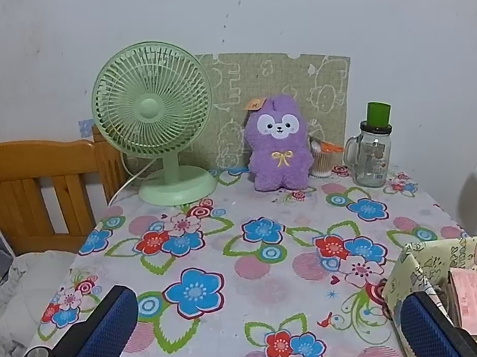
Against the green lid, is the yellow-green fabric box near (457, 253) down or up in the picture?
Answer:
down
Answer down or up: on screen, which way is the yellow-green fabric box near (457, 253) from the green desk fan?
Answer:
down
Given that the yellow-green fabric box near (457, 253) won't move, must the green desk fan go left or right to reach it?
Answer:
right
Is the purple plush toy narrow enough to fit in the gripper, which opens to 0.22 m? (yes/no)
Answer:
yes
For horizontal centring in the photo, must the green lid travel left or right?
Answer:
left
